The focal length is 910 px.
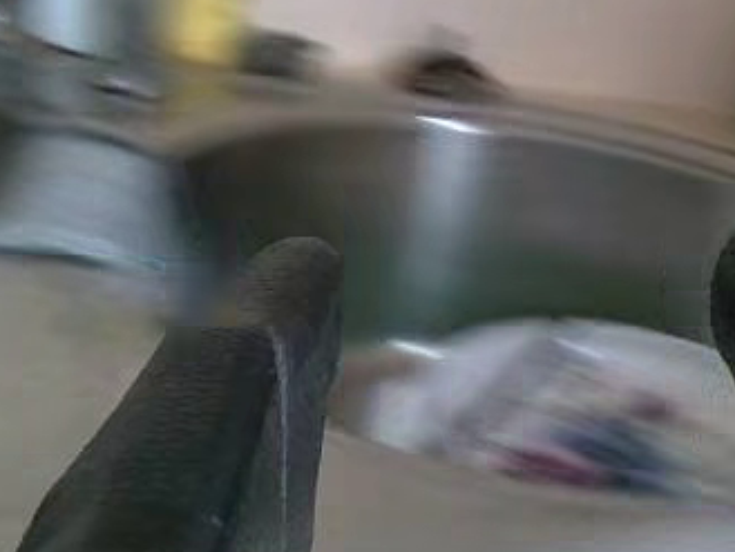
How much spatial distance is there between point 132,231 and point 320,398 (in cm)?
27.8

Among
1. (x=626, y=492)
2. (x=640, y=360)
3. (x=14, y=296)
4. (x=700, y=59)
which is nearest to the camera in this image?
(x=14, y=296)

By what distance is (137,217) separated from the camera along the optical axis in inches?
14.67

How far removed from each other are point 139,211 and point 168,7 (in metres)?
0.235

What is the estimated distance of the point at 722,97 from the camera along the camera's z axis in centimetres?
71.8

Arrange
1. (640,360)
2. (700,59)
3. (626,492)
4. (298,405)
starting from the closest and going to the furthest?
(298,405)
(626,492)
(640,360)
(700,59)

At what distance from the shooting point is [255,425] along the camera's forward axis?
66 mm

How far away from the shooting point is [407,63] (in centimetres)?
62.8

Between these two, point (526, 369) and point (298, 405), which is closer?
point (298, 405)

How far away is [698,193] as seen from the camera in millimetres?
536

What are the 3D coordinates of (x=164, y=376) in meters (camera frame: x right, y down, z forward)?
(-0.015, 0.008, 0.072)

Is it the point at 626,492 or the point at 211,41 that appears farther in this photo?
the point at 211,41

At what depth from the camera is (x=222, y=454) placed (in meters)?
0.064

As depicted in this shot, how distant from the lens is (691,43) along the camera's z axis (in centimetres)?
69.2

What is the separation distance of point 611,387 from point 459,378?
0.294 feet

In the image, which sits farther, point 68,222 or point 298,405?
point 68,222

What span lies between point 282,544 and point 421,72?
563 millimetres

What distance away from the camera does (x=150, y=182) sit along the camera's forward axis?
41.2 cm

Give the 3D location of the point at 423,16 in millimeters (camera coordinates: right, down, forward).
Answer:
(39, -184, 630)

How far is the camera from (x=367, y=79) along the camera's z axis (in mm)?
609

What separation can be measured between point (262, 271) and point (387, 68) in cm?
56.0

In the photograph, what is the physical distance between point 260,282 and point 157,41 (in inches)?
20.59

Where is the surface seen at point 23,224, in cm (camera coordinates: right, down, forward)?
(-12.0, -1.9, 33.0)
